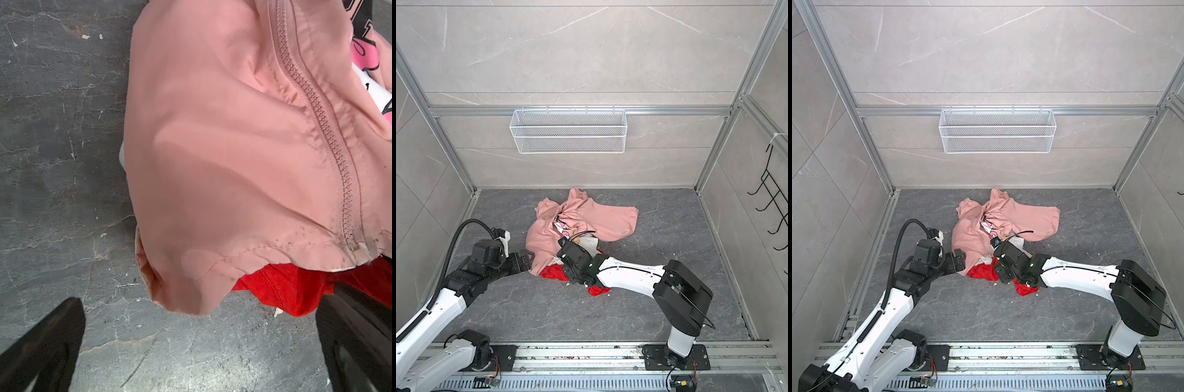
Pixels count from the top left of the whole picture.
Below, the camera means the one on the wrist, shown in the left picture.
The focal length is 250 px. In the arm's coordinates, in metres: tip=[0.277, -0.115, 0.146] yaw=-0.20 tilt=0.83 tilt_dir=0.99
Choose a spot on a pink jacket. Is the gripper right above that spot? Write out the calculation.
Pink jacket: pixel (231, 132)
Going straight down, the gripper lands at: (139, 280)
Offset right in the picture ~ 0.035 m
Offset up in the picture ~ 0.090 m
Picture right, in the arm's axes = (cos(yaw), sin(yaw)) = (cos(-0.20), sin(-0.20)) = (0.980, -0.199)
Picture up, in the arm's axes = (-sin(yaw), cos(yaw)) = (0.199, 0.980)
Move = offset right * picture right + offset up * picture up = 0.035 * (0.980, -0.199) + 0.090 * (0.199, 0.980) = (0.052, 0.081) m
Goal = tip + move = (0.277, -0.115) + (0.052, 0.081) = (0.329, -0.034) m
Distance to move = sqrt(0.052**2 + 0.081**2) = 0.096 m
Lined up (within 0.02 m)? 0.096 >= 0.02, so no
